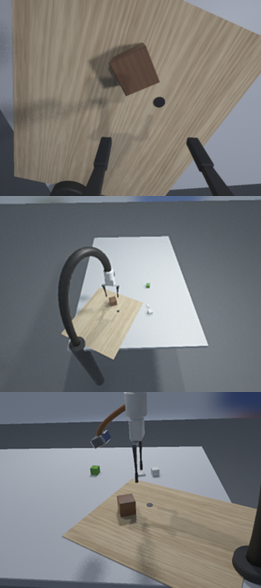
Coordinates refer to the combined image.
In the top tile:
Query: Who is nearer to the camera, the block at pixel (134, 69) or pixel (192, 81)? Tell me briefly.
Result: Should be the block at pixel (134, 69).
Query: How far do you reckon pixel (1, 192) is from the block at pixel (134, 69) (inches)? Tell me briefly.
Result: About 99.6 inches.
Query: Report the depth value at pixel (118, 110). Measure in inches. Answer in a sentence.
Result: It's roughly 9.7 inches from the lens.
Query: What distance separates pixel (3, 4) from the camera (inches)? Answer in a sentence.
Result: It's 7.1 inches away.
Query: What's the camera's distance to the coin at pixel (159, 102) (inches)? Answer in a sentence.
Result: That's 9.3 inches.
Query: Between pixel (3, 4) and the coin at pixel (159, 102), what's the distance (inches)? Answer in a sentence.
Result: They're about 10.0 inches apart.
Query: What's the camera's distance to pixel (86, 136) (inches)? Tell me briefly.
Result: About 10.7 inches.
